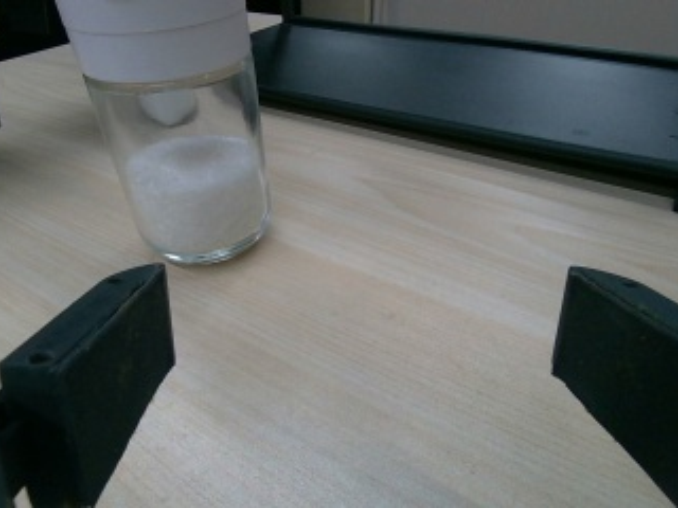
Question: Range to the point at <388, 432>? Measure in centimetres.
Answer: 13.9 cm.

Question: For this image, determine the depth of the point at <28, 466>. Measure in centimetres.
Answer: 6.1 cm.

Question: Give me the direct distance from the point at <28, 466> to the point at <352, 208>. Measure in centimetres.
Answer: 18.7 cm.

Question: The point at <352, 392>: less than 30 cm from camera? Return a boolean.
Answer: True

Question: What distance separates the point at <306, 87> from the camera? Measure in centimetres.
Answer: 34.8 cm.

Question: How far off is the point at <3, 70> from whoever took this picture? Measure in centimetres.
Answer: 42.1 cm.

